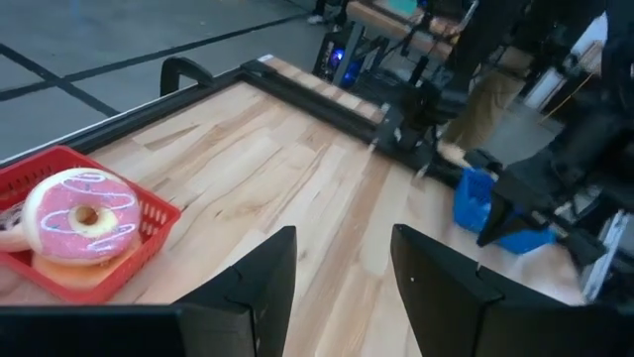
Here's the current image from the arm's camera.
Query: If the robot's leftward approach in the camera view was meant to end in line with the pink-iced donut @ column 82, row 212, which error did it make, stopped short or overshot?
Result: stopped short
Query: To hold on to the red basket @ column 23, row 175 for as long as possible while panning, which way should the camera go, left or right?
Result: left
